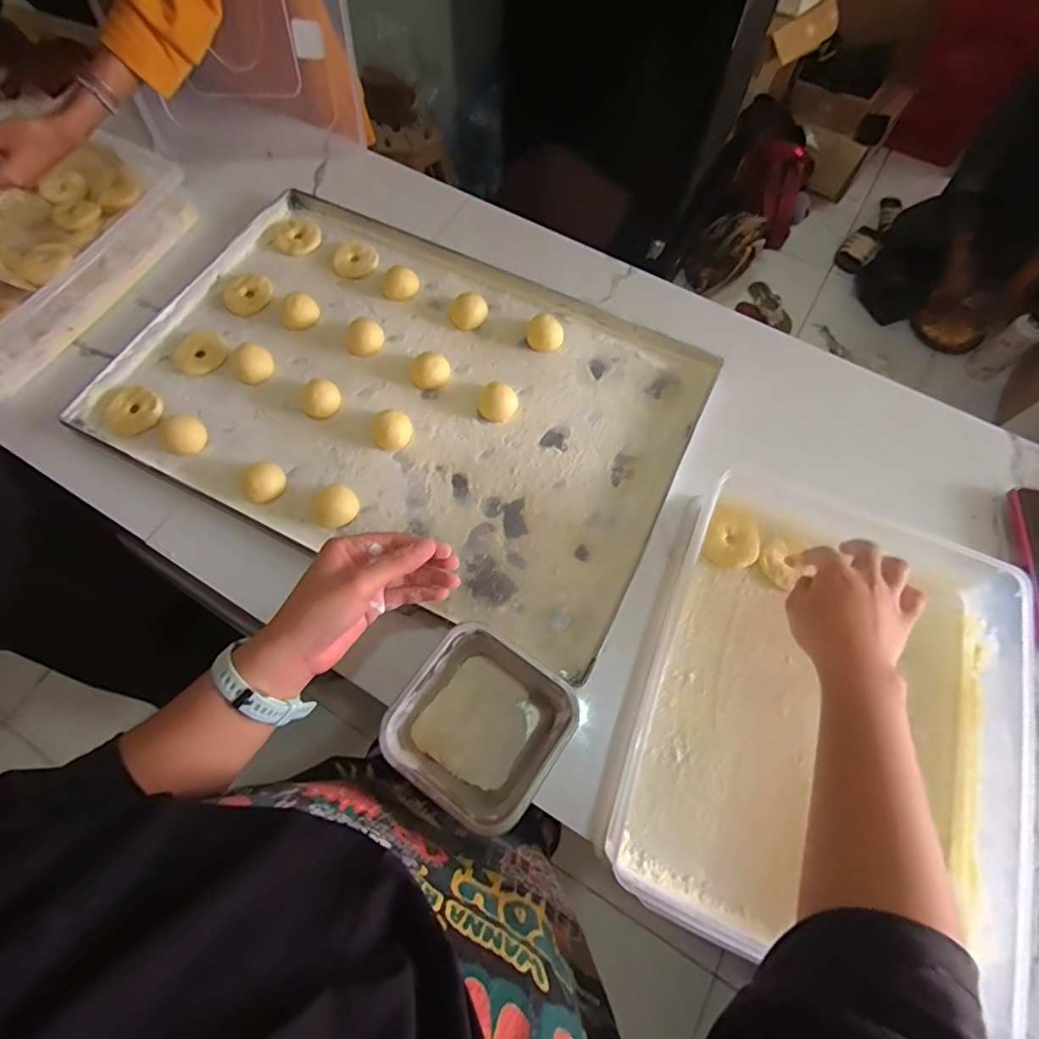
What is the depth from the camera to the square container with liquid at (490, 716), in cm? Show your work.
Opposite edges: (526, 656), (430, 799)
True size parallel to the image plane: about 13.9 cm
Size in the image = sqrt((526 - 430)^2 + (799 - 656)^2) = 172 px
Focal length: about 520 px
Depth = focal length * true size / size in the image = 520 * 13.9 / 172 = 42.0 cm
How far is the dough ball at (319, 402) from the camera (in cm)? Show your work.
Opposite edges: (321, 379), (321, 420)
True size parallel to the image plane: about 4.5 cm
Size in the image = 420 - 379 = 41 px
Depth = focal length * true size / size in the image = 520 * 4.5 / 41 = 57.1 cm
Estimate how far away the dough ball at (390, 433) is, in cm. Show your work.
Opposite edges: (392, 409), (392, 451)
True size parallel to the image plane: about 4.6 cm
Size in the image = 451 - 409 = 42 px
Depth = focal length * true size / size in the image = 520 * 4.6 / 42 = 57.0 cm
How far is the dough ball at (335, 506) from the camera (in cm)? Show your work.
Opposite edges: (311, 506), (360, 506)
True size parallel to the image plane: about 5.0 cm
Size in the image = 360 - 311 = 49 px
Depth = focal length * true size / size in the image = 520 * 5.0 / 49 = 53.1 cm
